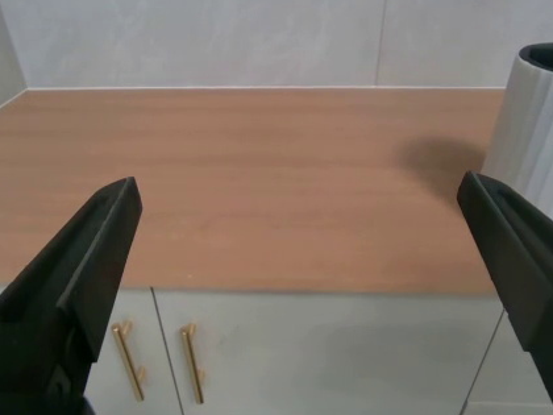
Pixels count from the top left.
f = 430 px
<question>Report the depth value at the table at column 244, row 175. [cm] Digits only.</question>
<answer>62.4</answer>
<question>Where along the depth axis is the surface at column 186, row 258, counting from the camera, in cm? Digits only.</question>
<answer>47.1</answer>
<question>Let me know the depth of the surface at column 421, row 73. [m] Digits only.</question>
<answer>0.927</answer>
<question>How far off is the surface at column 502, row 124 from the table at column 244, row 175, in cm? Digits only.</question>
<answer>33.4</answer>
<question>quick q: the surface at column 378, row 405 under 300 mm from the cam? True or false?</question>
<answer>False</answer>
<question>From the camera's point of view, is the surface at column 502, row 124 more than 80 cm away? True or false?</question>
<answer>False</answer>
